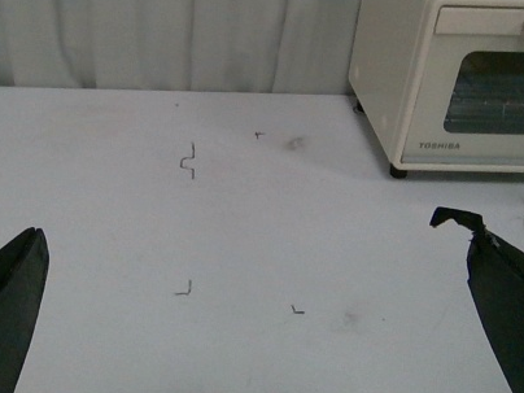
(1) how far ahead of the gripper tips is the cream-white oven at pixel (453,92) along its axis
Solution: For the fingertips to be even with the cream-white oven at pixel (453,92), the arm must advance 0.338m.
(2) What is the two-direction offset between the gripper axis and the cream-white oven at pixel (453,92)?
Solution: The alignment correction needed for the cream-white oven at pixel (453,92) in the gripper's own frame is 0.220m right and 0.139m down.
